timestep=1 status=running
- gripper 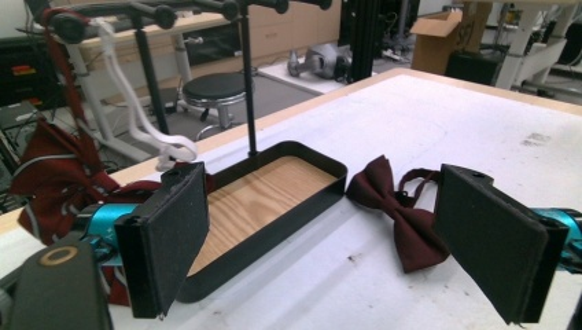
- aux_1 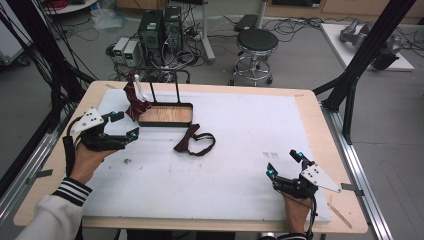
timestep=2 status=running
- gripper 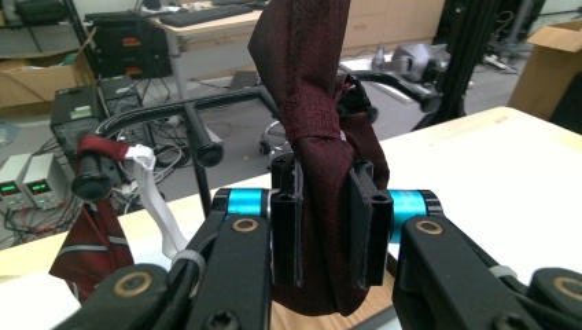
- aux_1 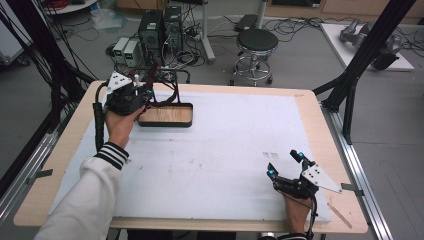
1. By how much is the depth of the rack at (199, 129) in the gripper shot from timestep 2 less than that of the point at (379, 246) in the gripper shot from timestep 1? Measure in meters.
0.119
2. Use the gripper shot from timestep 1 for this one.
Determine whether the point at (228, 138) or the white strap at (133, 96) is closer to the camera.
white strap at (133, 96)
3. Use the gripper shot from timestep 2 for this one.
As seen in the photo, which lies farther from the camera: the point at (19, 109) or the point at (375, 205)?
point at (19, 109)
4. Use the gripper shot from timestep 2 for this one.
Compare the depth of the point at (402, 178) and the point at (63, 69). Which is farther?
point at (63, 69)
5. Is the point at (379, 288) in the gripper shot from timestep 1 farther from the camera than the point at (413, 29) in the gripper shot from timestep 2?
no
